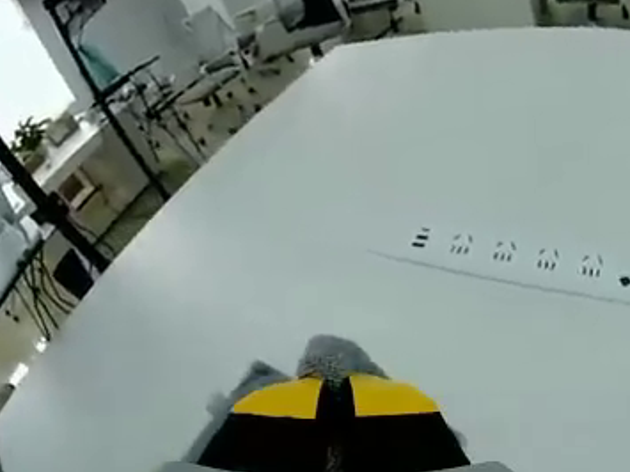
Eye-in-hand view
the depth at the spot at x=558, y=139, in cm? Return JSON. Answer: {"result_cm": 36.6}
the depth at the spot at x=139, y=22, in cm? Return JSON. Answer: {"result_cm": 368.9}
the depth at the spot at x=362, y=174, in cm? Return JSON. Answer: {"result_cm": 47.4}
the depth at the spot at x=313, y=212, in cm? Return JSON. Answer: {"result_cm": 46.3}
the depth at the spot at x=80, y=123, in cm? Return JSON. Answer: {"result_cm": 247.8}
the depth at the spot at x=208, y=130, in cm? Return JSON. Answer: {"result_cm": 310.6}
